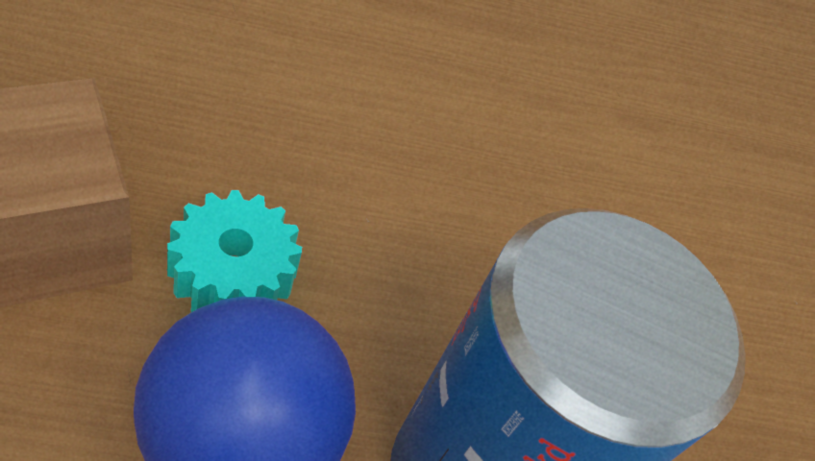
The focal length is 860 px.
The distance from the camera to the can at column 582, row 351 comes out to one hundred ninety-seven millimetres.
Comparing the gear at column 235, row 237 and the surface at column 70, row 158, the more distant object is the gear at column 235, row 237.
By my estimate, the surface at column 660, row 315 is two hundred nine millimetres from the camera.
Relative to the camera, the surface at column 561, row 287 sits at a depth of two hundred seven millimetres.
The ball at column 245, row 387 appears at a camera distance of two hundred thirty-four millimetres.
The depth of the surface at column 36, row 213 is two hundred sixty-five millimetres.
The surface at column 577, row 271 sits two hundred eleven millimetres from the camera.
